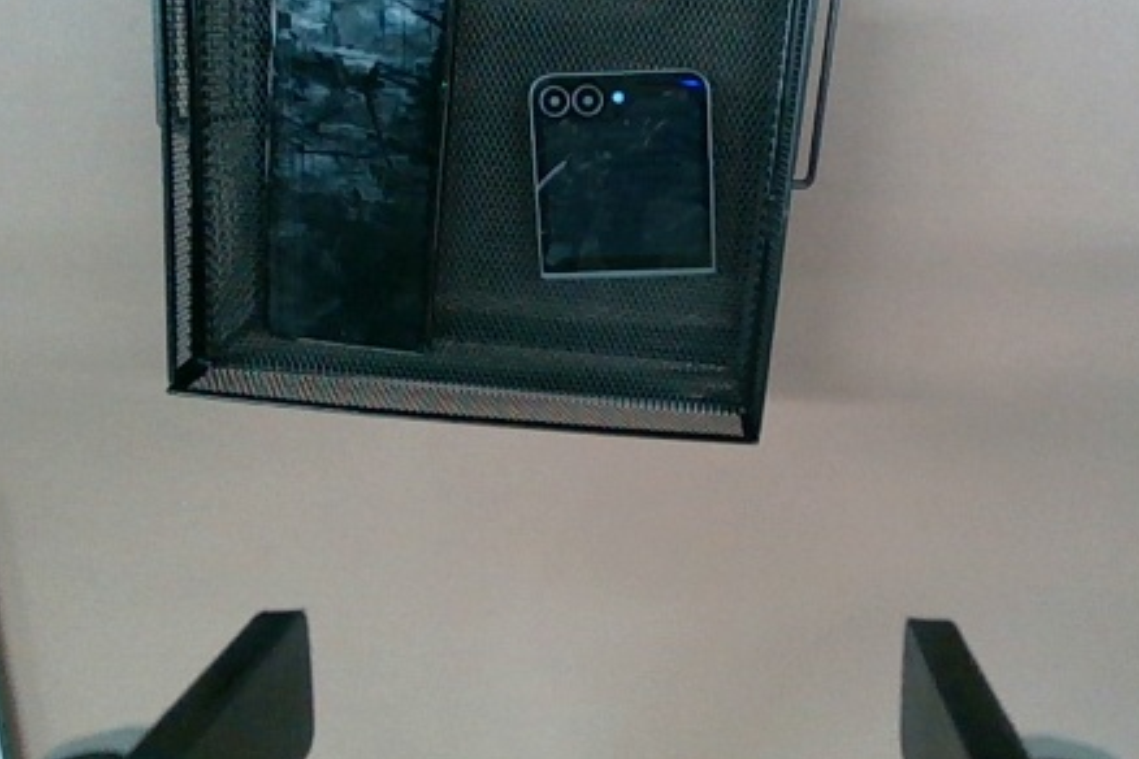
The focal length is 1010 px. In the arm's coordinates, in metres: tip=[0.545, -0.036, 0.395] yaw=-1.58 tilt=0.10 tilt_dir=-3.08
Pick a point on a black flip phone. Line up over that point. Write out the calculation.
Black flip phone: pixel (620, 141)
Spot straight below the gripper: (650, 232)
Error right in the image: about -0.009 m
Error up in the image: about 0.062 m
Image right, in the arm's axes = (cos(yaw), sin(yaw)) = (cos(-1.58), sin(-1.58)) = (-0.009, -1.000)
Image up, in the arm's axes = (-sin(yaw), cos(yaw)) = (1.000, -0.009)
Move = error right * image right + error up * image up = -0.009 * (-0.009, -1.000) + 0.062 * (1.000, -0.009) = (0.062, 0.008) m
Goal = tip + move = (0.545, -0.036) + (0.062, 0.008) = (0.607, -0.028) m
Distance to move = sqrt(0.062^2 + 0.008^2) = 0.063 m
Lined up before moving (within 0.02 m)? 0.063 >= 0.02, so no
